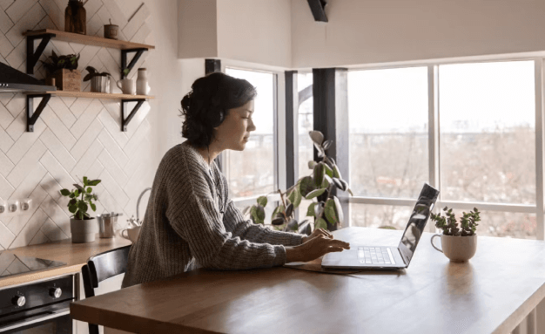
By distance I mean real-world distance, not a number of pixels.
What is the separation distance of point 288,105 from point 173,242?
290cm

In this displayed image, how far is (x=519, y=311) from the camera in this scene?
1.46 meters

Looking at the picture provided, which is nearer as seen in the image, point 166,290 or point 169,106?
point 166,290

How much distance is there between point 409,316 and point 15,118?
7.62 feet

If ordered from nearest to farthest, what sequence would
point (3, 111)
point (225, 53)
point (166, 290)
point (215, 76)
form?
1. point (166, 290)
2. point (215, 76)
3. point (3, 111)
4. point (225, 53)

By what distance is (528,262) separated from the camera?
78.0 inches

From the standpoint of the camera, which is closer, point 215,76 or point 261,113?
point 215,76

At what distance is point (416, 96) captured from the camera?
169 inches

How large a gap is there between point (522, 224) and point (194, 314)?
3148mm

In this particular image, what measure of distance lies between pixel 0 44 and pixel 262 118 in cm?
208

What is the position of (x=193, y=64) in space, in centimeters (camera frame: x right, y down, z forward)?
(-52, -68, 402)

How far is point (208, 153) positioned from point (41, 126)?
1356 millimetres

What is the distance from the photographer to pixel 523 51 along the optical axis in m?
3.69

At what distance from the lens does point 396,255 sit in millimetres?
2027

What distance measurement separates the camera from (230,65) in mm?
4215

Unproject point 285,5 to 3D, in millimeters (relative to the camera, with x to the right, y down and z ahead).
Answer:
(101, -1201, 4500)

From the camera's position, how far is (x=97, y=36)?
133 inches

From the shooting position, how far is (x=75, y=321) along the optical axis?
2.66 metres

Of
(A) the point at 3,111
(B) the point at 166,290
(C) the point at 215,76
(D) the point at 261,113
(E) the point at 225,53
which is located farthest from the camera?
(D) the point at 261,113

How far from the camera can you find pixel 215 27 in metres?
3.73

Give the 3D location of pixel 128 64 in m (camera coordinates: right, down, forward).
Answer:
(-0.84, -0.60, 3.53)

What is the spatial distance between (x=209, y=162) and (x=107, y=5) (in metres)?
1.70

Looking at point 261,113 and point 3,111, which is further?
point 261,113
